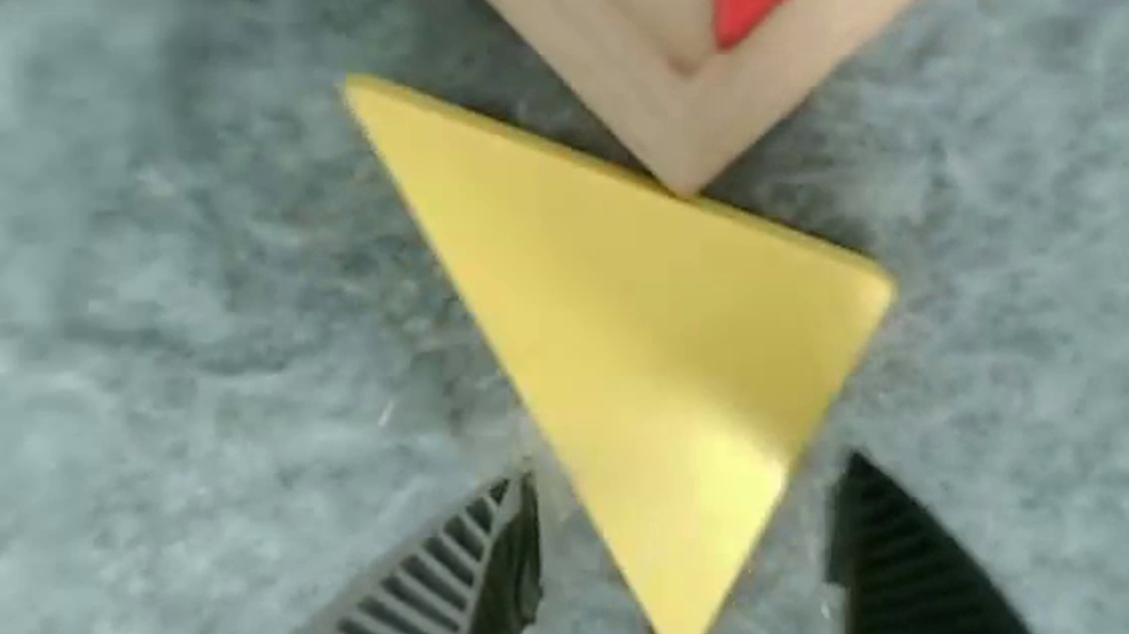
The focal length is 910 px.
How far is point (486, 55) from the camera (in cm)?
10.8
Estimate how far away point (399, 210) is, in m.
0.117
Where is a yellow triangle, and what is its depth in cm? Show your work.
Position in the image: (679, 337)
Endpoints: (511, 376), (772, 223)
Size in pixels = sqrt((772 - 511)^2 + (376 - 223)^2) = 303 px
Physical size: about 3.9 cm
Distance from the camera = focal length * physical size / size in pixels = 910 * 3.9 / 303 = 11.7 cm
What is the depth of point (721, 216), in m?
0.110
